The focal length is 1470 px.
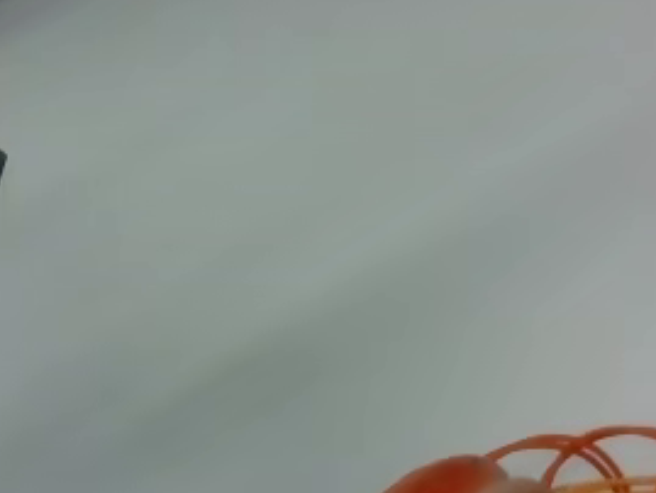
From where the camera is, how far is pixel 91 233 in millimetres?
636

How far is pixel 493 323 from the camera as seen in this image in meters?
0.497

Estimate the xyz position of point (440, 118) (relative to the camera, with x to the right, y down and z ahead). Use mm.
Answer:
(45, -52, 611)

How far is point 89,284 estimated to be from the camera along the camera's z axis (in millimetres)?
602

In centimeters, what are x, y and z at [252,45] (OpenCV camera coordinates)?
(-3.7, -9.8, 72.4)

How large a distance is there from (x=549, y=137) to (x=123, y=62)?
27.2 centimetres

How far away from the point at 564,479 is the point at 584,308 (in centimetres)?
7.7

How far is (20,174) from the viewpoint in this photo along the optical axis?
0.700 m

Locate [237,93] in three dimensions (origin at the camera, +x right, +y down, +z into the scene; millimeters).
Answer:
(-42, -71, 689)

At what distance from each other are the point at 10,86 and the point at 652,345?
437mm

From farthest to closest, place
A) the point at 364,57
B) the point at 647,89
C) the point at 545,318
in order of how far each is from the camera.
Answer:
1. the point at 364,57
2. the point at 647,89
3. the point at 545,318

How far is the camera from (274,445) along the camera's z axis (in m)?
0.485

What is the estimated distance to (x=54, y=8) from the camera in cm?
85.1

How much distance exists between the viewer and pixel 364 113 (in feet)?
2.084

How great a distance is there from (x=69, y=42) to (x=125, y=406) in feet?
1.089

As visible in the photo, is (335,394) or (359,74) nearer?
(335,394)

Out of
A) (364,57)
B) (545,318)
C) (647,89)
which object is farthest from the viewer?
(364,57)

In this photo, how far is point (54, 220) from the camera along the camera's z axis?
25.79 inches

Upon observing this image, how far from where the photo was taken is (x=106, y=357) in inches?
21.92

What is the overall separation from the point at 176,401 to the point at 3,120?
287 millimetres

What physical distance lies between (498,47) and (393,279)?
5.87 inches

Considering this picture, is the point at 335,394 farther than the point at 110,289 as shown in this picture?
No
